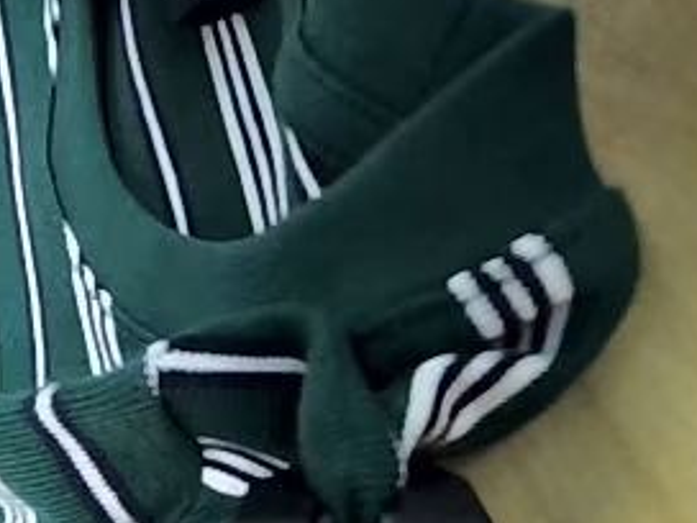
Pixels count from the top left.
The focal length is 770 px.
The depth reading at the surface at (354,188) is 100 millimeters.
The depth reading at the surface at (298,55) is 116 millimeters.
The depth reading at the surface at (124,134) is 141 millimeters.
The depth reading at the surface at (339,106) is 112 millimeters.
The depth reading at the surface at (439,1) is 109 millimeters.
